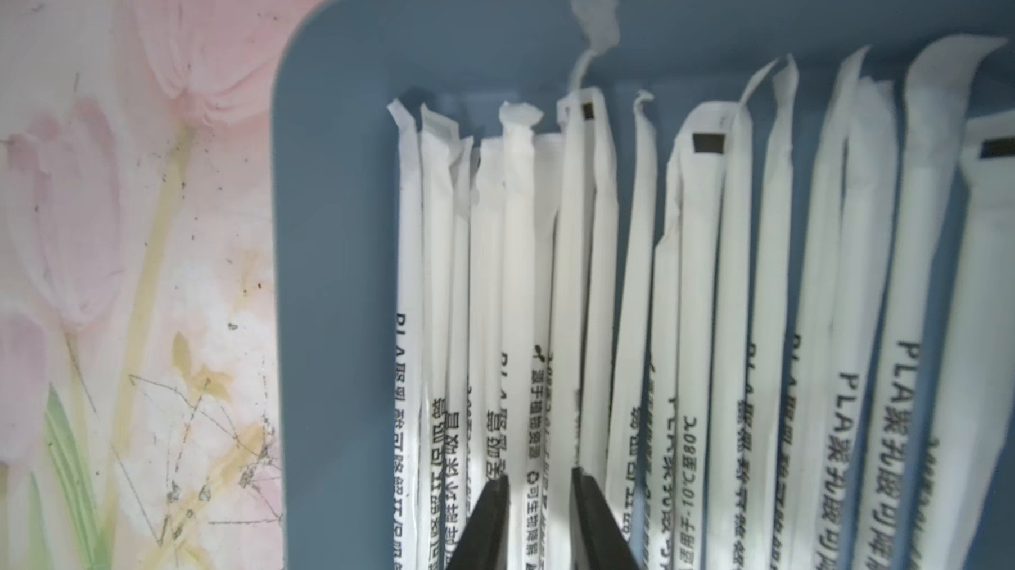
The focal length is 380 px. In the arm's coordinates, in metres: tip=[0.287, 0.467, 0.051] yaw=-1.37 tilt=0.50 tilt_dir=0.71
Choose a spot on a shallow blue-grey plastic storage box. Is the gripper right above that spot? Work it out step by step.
Shallow blue-grey plastic storage box: at (467, 41)
Going straight down, the gripper lands at: (554, 459)
Error right in the image ≈ -0.021 m
Error up in the image ≈ 0.110 m
Image right, in the arm's axes = (cos(yaw), sin(yaw)) = (cos(-1.37), sin(-1.37)) = (0.199, -0.980)
Image up, in the arm's axes = (-sin(yaw), cos(yaw)) = (0.980, 0.199)
Move = error right × image right + error up × image up = -0.021 × (0.199, -0.980) + 0.110 × (0.980, 0.199) = (0.104, 0.042) m
Target = tip + move = (0.287, 0.467) + (0.104, 0.042) = (0.391, 0.509) m
Length of the move = √(0.104² + 0.042²) = 0.112 m
Lined up (within 0.02 m)? 0.112 ≥ 0.02, so no
